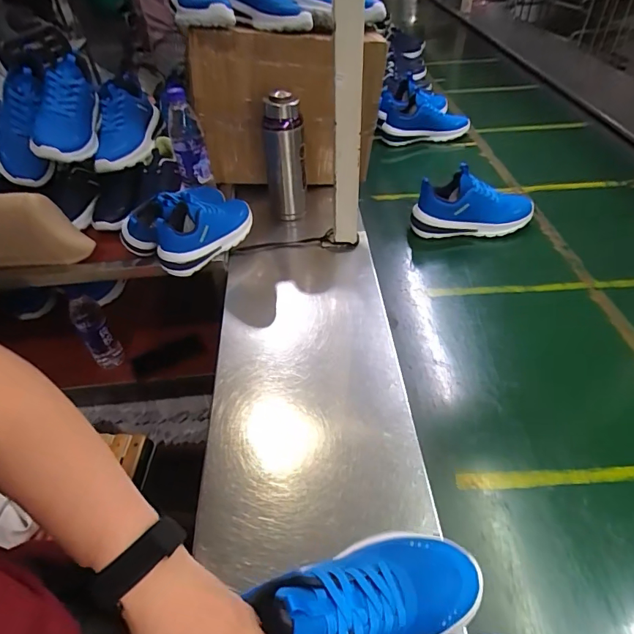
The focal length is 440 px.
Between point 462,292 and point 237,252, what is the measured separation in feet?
1.39

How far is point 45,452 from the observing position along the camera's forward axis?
0.951 feet

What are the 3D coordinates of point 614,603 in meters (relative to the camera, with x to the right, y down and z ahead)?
(0.300, 0.289, 0.439)

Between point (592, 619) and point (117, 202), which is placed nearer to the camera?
point (592, 619)

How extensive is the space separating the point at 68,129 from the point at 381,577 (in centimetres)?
81.4

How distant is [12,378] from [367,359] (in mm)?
443

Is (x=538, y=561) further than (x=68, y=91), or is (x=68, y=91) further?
(x=68, y=91)

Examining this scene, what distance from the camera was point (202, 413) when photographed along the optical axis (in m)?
1.17

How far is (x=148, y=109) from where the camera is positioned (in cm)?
88.7

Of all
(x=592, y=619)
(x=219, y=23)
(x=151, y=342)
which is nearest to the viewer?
(x=592, y=619)

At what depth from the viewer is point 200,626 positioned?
292 mm

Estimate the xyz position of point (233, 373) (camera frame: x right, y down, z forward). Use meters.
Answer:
(-0.119, 0.081, 0.619)

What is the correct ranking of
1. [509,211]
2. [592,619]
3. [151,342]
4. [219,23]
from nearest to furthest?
[592,619]
[219,23]
[509,211]
[151,342]

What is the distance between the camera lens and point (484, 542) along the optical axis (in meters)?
0.49

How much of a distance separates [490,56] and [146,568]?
211.6 centimetres

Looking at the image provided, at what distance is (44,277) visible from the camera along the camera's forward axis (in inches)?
30.27

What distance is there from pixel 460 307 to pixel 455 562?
0.45 m

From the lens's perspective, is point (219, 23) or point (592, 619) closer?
point (592, 619)

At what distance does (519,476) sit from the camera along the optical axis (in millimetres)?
541

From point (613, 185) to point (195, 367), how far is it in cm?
107.3

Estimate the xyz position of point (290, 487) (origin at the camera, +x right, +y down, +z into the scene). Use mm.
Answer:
(-31, 201, 511)

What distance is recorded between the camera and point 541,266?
2.775 feet

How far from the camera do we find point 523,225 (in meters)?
0.89
